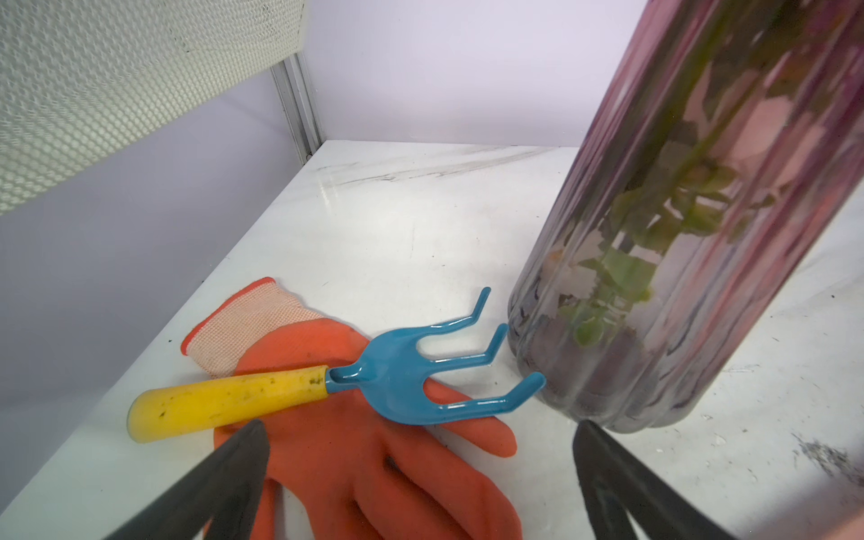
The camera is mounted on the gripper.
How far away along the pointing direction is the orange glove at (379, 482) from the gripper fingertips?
The forward distance from the fingertips along the approach axis to the orange glove at (379, 482) is 0.019 m.
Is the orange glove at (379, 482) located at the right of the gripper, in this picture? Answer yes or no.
No.
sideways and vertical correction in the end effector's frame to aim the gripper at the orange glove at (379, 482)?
The sideways and vertical offset from the gripper's axis to the orange glove at (379, 482) is 0.021 m to the left and 0.056 m down.
